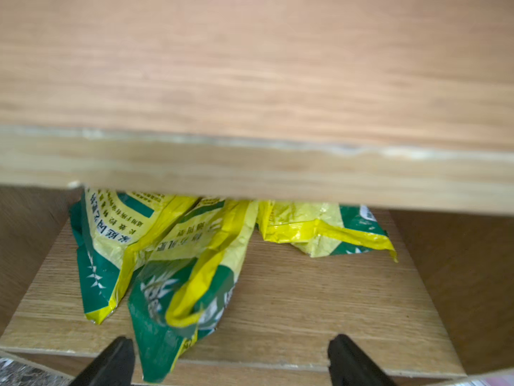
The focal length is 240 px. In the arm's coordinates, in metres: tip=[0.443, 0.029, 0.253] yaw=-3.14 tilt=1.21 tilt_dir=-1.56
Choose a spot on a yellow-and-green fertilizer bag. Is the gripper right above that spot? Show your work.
Yellow-and-green fertilizer bag: at (184, 276)
Where the gripper would land: (228, 350)
Error right in the image ≈ -0.017 m
Error up in the image ≈ 0.020 m
Image right, in the arm's axes = (cos(yaw), sin(yaw)) = (cos(-3.14), sin(-3.14)) = (-1.000, -0.002)
Image up, in the arm's axes = (-sin(yaw), cos(yaw)) = (0.002, -1.000)
Move = error right × image right + error up × image up = -0.017 × (-1.000, -0.002) + 0.020 × (0.002, -1.000) = (0.017, -0.020) m
Goal = tip + move = (0.443, 0.029) + (0.017, -0.020) = (0.460, 0.009) m
Length of the move = √(0.017² + (-0.020)²) = 0.026 m
Lined up (within 0.02 m)? 0.026 ≥ 0.02, so no
